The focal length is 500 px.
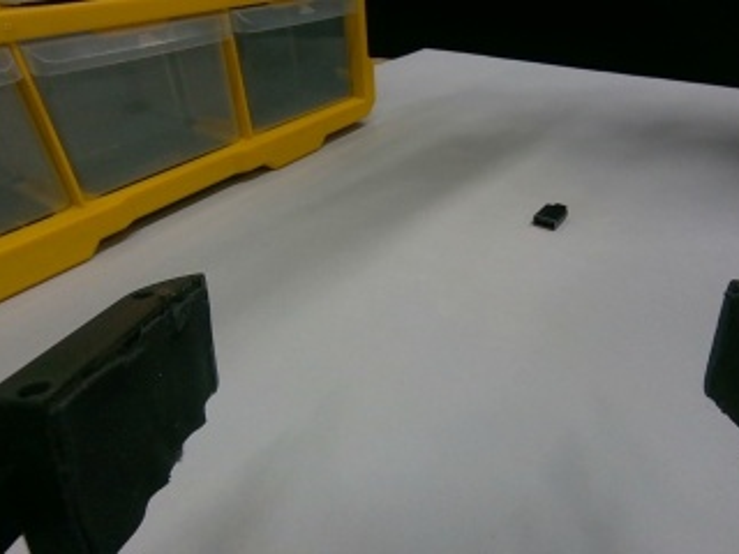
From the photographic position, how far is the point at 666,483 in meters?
0.154

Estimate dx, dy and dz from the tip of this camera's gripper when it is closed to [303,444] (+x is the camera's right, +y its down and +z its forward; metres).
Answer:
(-0.042, 0.051, 0.066)

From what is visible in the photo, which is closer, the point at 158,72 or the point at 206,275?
the point at 206,275

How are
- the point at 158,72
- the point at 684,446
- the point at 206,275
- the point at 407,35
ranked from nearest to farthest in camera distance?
the point at 684,446, the point at 206,275, the point at 158,72, the point at 407,35

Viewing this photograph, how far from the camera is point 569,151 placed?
384mm

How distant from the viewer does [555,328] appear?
21.8cm

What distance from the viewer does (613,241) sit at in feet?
0.897

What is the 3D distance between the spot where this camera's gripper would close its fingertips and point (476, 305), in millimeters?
126

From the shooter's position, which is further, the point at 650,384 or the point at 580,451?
the point at 650,384

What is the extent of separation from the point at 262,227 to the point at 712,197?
291mm

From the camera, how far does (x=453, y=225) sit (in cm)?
29.7

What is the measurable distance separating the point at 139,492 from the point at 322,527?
0.305ft

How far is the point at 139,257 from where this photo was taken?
0.944 feet

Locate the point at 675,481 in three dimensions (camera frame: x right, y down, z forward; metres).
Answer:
(0.100, 0.067, 0.155)

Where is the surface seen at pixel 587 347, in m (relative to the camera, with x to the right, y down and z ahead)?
(0.094, 0.030, 0.207)

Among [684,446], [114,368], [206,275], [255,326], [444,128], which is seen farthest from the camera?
[444,128]

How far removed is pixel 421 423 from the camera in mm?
182

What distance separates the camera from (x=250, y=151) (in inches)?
14.04

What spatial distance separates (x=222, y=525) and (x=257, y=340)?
0.084m

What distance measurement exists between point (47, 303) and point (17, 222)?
0.047 m

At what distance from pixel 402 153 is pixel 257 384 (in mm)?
246

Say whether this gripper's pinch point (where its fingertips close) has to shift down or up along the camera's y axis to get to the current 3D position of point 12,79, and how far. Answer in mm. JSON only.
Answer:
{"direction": "up", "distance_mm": 97}

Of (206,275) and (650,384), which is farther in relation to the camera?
(206,275)

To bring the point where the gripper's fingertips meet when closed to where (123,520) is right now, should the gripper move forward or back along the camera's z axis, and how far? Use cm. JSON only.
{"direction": "back", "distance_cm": 4.1}

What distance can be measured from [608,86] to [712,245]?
0.328 m

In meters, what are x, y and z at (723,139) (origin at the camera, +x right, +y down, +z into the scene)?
(0.294, -0.114, 0.389)

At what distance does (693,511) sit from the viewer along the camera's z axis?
0.146 meters
